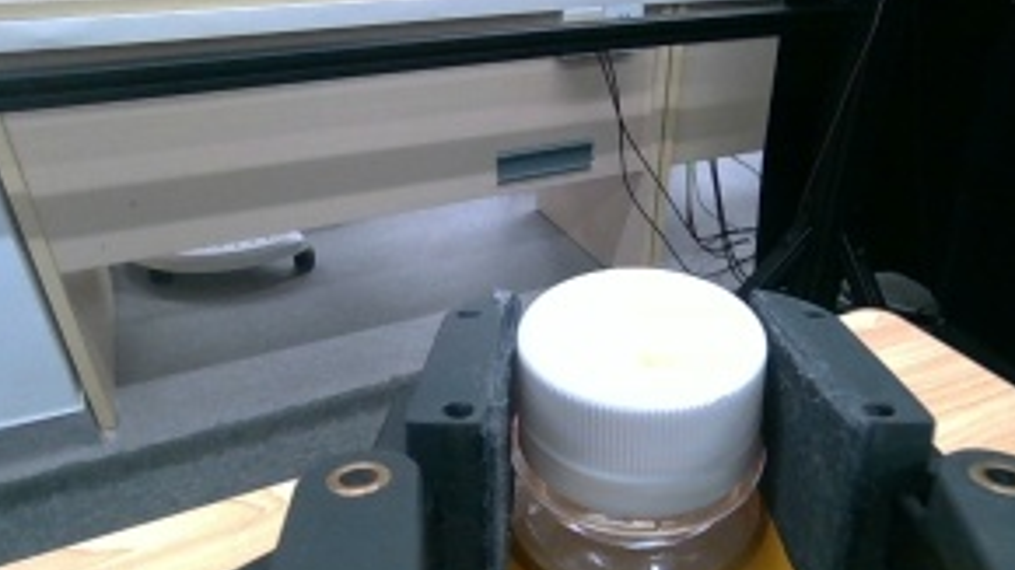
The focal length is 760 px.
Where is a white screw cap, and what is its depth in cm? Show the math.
Location: (642, 365)
Opposite edges: (519, 395), (761, 395)
Size in the image = 761 - 519 = 242 px
True size: about 2.6 cm
Depth = focal length * true size / size in the image = 760 * 2.6 / 242 = 8.2 cm
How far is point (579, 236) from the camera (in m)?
2.04
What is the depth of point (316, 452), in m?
1.35
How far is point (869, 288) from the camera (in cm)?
155.4
